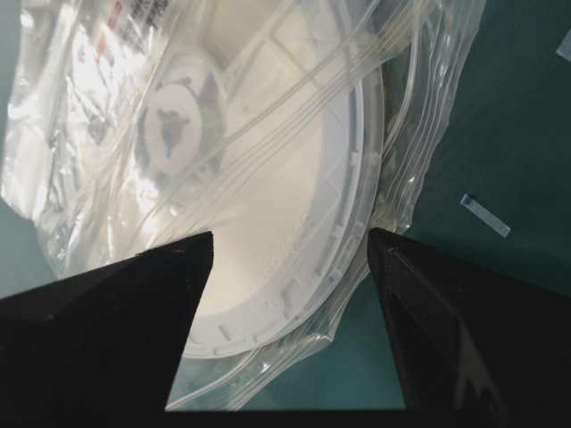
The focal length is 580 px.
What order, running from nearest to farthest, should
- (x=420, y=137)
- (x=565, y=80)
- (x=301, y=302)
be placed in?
(x=565, y=80) → (x=420, y=137) → (x=301, y=302)

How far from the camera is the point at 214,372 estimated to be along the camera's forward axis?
22.3 centimetres

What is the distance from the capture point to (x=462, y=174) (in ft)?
0.499

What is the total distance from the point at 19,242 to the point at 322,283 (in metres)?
0.217

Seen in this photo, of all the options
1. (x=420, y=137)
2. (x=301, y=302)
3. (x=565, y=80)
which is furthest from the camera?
(x=301, y=302)

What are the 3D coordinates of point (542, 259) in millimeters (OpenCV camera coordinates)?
(63, 9, 141)

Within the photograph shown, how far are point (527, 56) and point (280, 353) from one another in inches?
4.72

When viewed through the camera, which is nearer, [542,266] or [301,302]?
[542,266]

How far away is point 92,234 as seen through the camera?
27.5 centimetres

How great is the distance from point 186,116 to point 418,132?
9.7cm

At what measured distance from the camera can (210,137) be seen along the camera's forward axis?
0.212 m

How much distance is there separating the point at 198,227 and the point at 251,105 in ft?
0.173

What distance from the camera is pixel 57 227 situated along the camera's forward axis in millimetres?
297

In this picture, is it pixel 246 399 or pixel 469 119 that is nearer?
pixel 469 119

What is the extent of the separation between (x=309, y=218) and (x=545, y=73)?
80 millimetres

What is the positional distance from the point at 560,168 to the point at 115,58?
0.185 meters

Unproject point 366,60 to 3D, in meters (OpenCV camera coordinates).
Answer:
(0.024, -0.047, 0.168)

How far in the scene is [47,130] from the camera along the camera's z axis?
0.293 metres

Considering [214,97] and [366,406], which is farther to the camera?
[214,97]

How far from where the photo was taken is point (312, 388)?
0.631 feet

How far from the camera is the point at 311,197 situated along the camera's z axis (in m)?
0.184

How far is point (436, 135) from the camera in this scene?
0.512ft

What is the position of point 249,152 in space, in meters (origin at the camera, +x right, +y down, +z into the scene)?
(-0.011, -0.024, 0.200)
